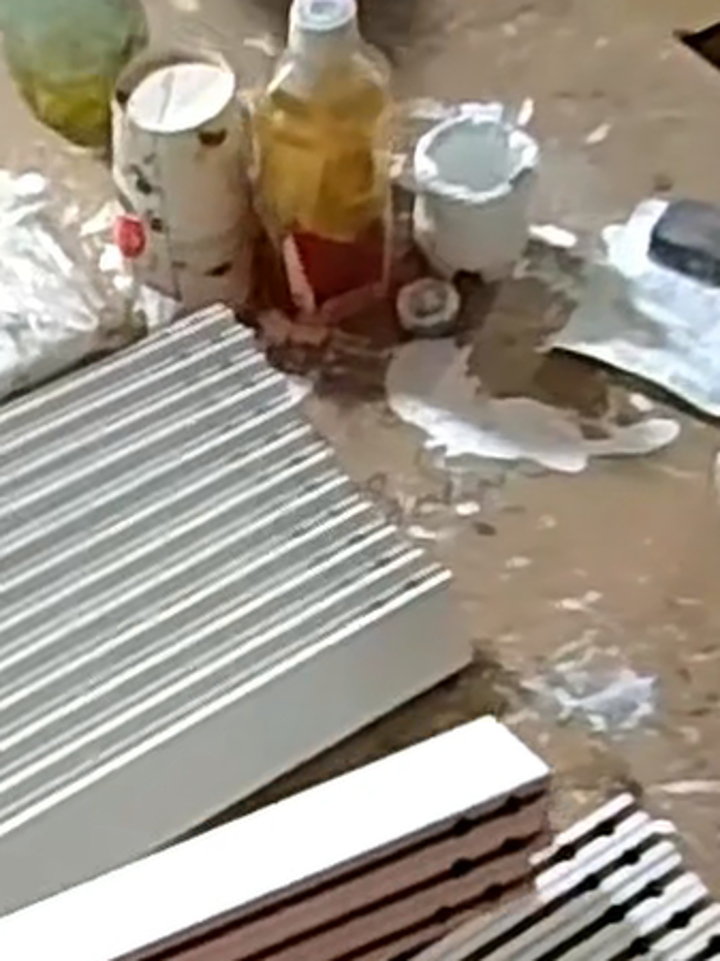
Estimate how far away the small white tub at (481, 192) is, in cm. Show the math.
Endpoints: (473, 104), (473, 278)
True span ~ 9.3 cm
Apparent span = 278 - 104 = 174 px
Focal length ~ 1570 px
Distance from the camera = focal length * true span / apparent span = 1570 * 9.3 / 174 = 83.9 cm
